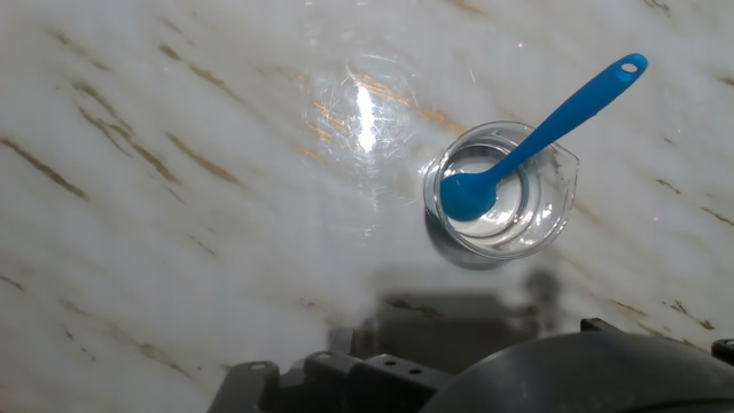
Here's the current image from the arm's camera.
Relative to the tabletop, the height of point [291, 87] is 0.0 cm.
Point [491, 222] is 2.2 cm above the tabletop.
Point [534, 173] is 4.1 cm above the tabletop.
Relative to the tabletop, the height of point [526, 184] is 3.2 cm.
